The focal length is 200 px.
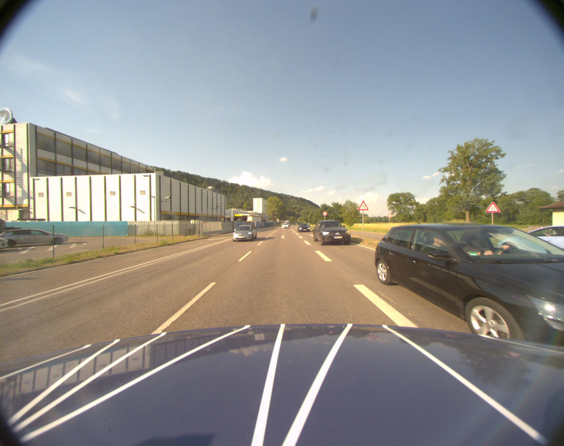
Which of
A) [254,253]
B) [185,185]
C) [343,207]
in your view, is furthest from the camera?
[343,207]

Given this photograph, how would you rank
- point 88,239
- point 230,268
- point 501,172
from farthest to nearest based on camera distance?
point 501,172 → point 88,239 → point 230,268

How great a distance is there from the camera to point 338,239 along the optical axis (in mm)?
12725

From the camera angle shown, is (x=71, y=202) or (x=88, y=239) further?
(x=71, y=202)

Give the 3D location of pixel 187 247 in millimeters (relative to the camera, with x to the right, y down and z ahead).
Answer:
(-7171, 1657, 14812)

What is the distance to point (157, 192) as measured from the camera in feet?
97.7

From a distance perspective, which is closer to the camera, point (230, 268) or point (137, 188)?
point (230, 268)

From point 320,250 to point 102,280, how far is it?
9557 mm

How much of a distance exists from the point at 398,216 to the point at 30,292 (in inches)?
1282

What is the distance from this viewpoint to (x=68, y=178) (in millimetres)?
31104

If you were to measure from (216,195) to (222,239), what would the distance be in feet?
101

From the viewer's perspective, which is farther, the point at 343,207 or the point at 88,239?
the point at 343,207

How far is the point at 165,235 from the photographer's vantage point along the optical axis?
81.9ft

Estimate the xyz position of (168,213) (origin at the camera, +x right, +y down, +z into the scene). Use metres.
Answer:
(-18.57, -1.82, 32.02)

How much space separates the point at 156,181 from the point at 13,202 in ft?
83.5

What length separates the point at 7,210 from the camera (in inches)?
1299

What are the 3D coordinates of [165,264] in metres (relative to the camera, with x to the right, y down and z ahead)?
(-5.15, 1.71, 8.66)

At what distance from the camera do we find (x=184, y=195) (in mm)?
36553

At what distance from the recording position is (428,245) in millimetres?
4767

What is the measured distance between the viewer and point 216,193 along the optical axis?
49.6 meters

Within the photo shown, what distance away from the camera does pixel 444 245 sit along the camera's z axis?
4048 millimetres

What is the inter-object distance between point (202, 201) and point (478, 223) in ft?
177

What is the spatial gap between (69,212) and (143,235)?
1744 centimetres
